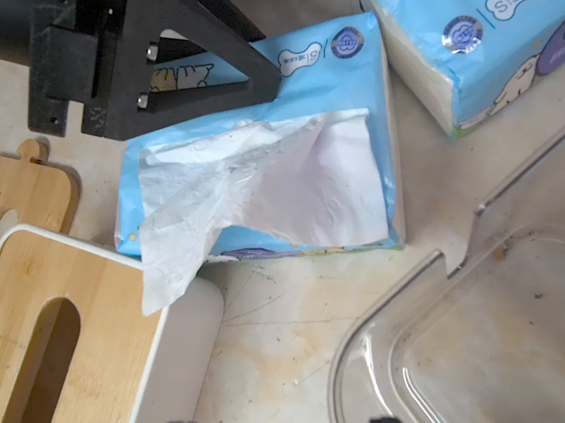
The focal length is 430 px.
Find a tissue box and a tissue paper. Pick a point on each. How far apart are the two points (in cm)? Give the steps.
Tissue box: at (488, 20), depth ≈ 17.8 cm
Tissue paper: at (286, 178), depth ≈ 17.4 cm
Difference across the image ≈ 10.3 cm
Depth difference = 17.8 − 17.4 = 0.4 cm
Distance = √(difference across the image² + depth difference²) = √(10.3² + 0.4²) = 10.3 cm
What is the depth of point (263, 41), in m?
0.218
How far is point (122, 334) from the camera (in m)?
0.202
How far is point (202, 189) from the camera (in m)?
0.184
